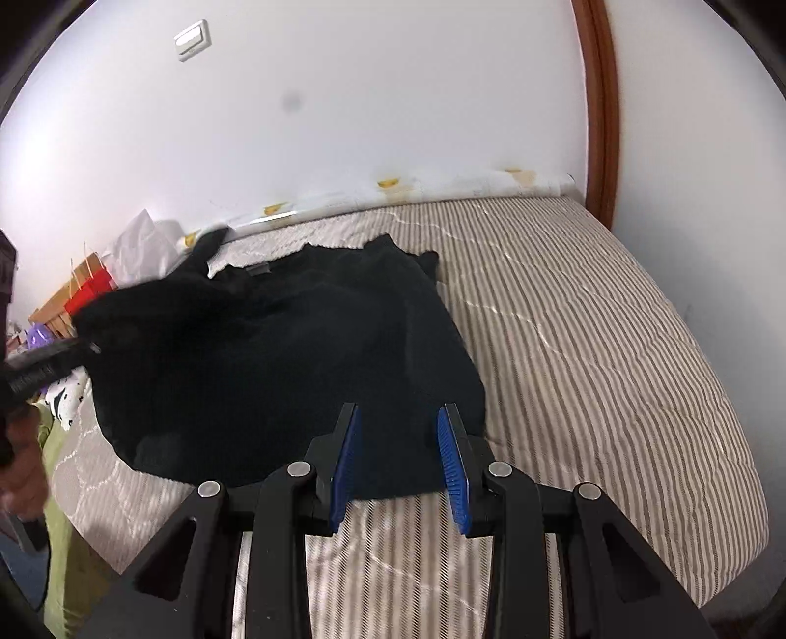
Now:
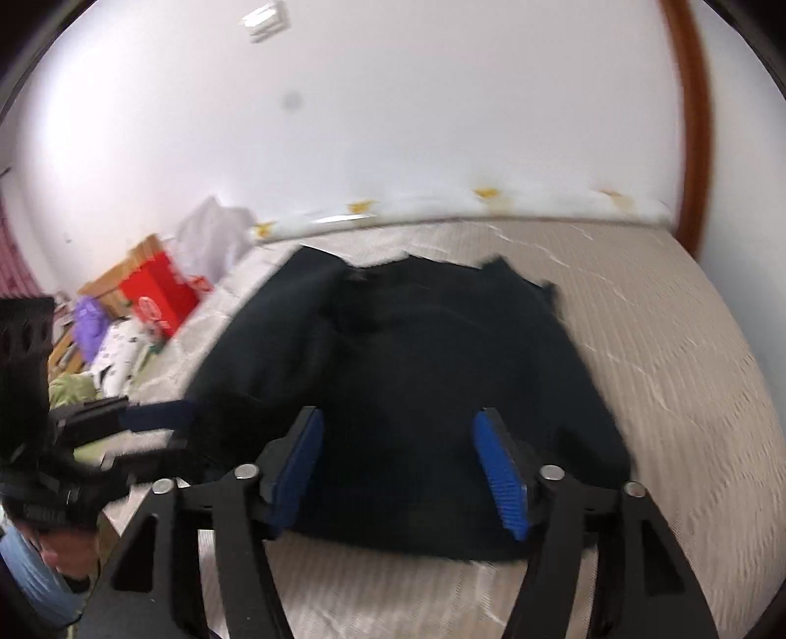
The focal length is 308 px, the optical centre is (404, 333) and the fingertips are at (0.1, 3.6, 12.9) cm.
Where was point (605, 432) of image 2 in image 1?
[471, 385]
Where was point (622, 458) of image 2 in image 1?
[480, 409]
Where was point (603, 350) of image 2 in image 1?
[487, 306]
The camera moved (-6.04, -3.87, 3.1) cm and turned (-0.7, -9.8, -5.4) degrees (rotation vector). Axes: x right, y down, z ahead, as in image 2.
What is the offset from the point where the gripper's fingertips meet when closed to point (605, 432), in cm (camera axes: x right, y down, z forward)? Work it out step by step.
Match in image 1: (471, 385)
Lens distortion: too large to triangulate
Depth by eye ~ 17.3 cm
Right of the camera ~ 14.0 cm
Down from the camera ~ 6.9 cm
Offset = (right, down, depth) - fingertips = (14.0, 6.9, 17.3) - (0.1, 3.6, 12.9) = (13.9, 3.3, 4.4) cm
Between the fingers? no
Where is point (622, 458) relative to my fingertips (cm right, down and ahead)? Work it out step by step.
Match in image 1: (480, 409)
Lens distortion: too large to triangulate
Depth by eye ~ 15.6 cm
Right of the camera ~ 14.7 cm
Down from the camera ~ 8.4 cm
Offset = (right, down, depth) - fingertips = (14.7, 8.4, 15.6) - (0.1, 3.6, 12.9) = (14.6, 4.8, 2.7) cm
Between the fingers? no
